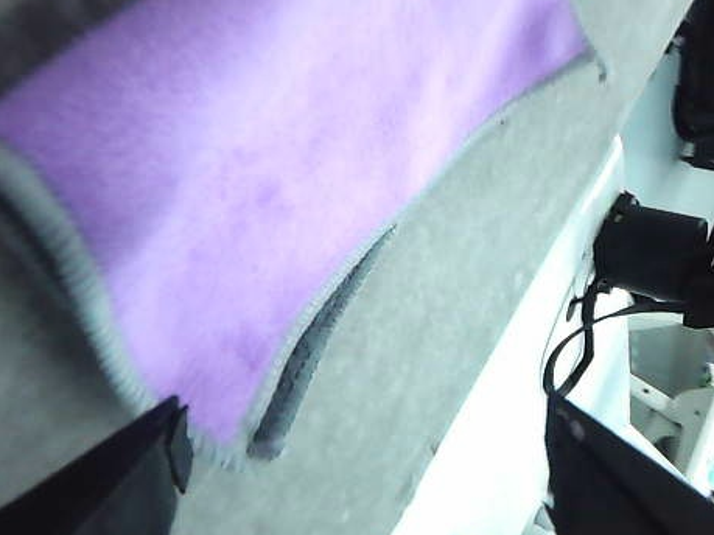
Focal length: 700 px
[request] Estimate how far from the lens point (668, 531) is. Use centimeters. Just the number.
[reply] 8.2
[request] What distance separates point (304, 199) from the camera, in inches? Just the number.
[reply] 7.9
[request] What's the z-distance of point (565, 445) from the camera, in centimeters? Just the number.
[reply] 10.9
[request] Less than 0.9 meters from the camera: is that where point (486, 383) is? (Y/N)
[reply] Y
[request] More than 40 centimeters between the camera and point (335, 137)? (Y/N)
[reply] N
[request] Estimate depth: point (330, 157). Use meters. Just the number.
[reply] 0.205
